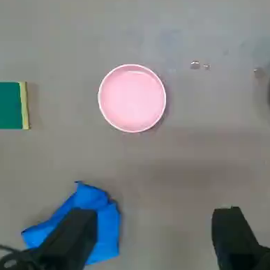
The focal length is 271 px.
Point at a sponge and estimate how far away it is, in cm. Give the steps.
Pixel: (10, 105)
Endpoints: (6, 81), (10, 129)
Span in the image = sqrt((10 - 6)**2 + (129 - 81)**2) = 48 px
True span ~ 10.3 cm
Distance = focal length * true span / span in the image = 271 * 10.3 / 48 = 58.2 cm
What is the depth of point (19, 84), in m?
0.566
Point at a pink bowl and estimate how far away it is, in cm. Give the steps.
Pixel: (132, 98)
Endpoints: (98, 98), (166, 98)
Span in the image = 166 - 98 = 68 px
True span ~ 13.7 cm
Distance = focal length * true span / span in the image = 271 * 13.7 / 68 = 54.6 cm
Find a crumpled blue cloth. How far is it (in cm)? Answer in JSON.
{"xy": [108, 232], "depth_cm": 59.9}
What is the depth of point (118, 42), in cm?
56.6
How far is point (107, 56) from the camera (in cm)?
57.2
